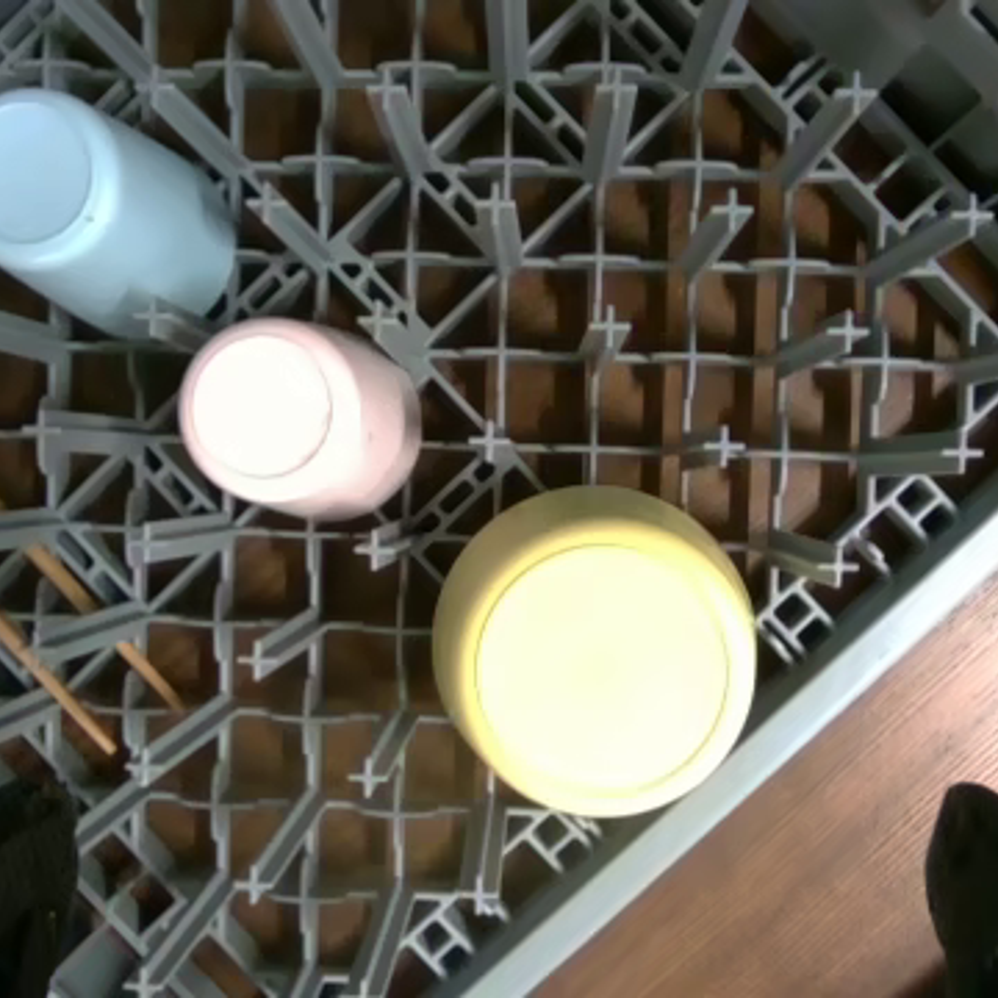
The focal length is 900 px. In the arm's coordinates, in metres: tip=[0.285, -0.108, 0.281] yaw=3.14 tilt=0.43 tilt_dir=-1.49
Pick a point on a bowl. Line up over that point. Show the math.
Bowl: pixel (594, 647)
Going straight down, the gripper lands at: (522, 602)
Error right in the picture ≈ 0.023 m
Error up in the picture ≈ -0.015 m
Picture right, in the arm's axes = (cos(yaw), sin(yaw)) = (cos(3.14), sin(3.14)) = (-1.000, 0.002)
Picture up, in the arm's axes = (-sin(yaw), cos(yaw)) = (-0.002, -1.000)
Move = error right × picture right + error up × picture up = 0.023 × (-1.000, 0.002) + (-0.015) × (-0.002, -1.000) = (-0.023, 0.015) m
Goal = tip + move = (0.285, -0.108) + (-0.023, 0.015) = (0.262, -0.093) m
Length of the move = √((-0.023)² + 0.015²) = 0.027 m
Lined up before the move (within 0.02 m)? 0.027 ≥ 0.02, so no
